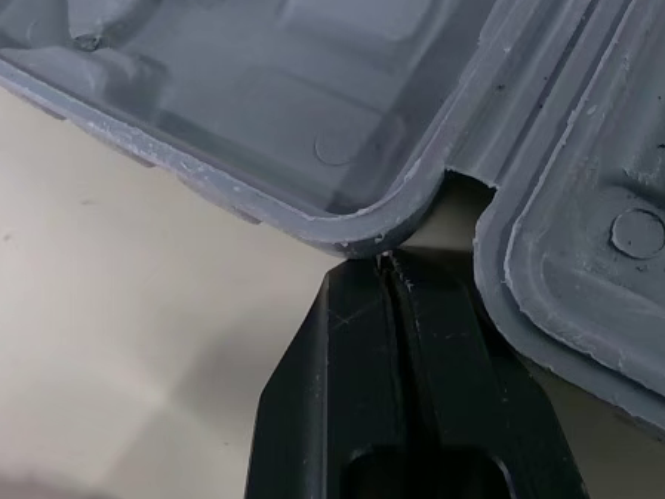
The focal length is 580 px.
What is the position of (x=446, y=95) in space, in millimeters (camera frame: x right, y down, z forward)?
(20, -27, 101)

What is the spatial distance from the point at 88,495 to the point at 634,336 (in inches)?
3.52

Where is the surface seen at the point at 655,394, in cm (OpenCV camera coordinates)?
(3.9, 1.7, 7.0)

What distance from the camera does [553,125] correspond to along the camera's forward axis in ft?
0.269

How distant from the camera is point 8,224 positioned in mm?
115

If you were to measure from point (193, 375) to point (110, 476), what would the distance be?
0.022m

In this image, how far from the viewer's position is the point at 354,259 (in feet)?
0.287

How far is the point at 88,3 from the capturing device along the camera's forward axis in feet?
0.392

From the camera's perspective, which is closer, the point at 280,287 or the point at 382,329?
the point at 382,329

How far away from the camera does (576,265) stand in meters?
0.081

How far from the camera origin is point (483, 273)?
0.076 metres

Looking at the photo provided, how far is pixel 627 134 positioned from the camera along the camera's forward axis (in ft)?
0.287

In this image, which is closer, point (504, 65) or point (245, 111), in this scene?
point (504, 65)

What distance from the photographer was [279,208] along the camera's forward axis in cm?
8.7

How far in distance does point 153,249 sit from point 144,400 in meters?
0.027

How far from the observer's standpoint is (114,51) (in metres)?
0.114

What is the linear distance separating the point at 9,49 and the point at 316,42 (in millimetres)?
64

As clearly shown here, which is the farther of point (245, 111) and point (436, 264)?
point (245, 111)

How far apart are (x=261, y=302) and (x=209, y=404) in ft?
0.064

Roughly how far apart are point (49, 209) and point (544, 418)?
9.7cm

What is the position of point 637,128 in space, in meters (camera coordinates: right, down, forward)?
(0.046, -0.018, 0.088)
